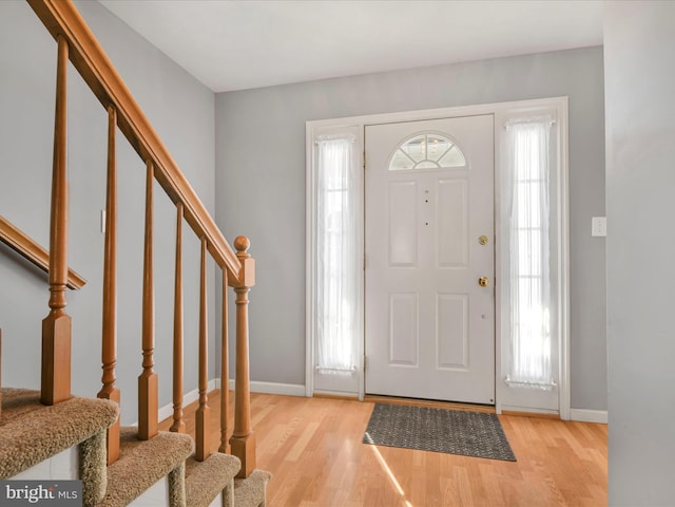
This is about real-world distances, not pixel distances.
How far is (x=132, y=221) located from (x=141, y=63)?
1.05m

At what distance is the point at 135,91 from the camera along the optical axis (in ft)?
7.80

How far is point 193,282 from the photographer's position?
9.79ft

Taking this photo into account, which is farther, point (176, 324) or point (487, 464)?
point (487, 464)

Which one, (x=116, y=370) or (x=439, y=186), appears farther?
(x=439, y=186)

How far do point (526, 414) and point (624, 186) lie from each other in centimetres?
211

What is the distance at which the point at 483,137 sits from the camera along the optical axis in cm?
277

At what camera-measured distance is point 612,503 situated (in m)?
1.19

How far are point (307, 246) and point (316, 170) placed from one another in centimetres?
63

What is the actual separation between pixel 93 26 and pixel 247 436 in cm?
231

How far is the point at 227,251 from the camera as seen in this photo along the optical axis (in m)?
1.47

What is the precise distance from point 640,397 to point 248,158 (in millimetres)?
2971

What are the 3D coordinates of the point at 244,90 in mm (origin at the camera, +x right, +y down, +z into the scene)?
(-807, -1409, 3215)

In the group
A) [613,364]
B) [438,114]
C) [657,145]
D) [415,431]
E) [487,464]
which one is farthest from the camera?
[438,114]

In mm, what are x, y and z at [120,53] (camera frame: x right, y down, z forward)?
(-1324, -1221, 2271)

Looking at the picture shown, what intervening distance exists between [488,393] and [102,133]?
10.0ft

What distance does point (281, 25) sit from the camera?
7.75ft

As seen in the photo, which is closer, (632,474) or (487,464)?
(632,474)

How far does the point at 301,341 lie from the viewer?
3094 mm

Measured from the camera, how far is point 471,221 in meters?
2.78

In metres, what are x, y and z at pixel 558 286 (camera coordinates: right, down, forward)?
(1.55, 0.23, 2.61)

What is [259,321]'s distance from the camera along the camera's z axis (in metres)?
3.18

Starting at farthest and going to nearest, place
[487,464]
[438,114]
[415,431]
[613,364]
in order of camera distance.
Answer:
1. [438,114]
2. [415,431]
3. [487,464]
4. [613,364]
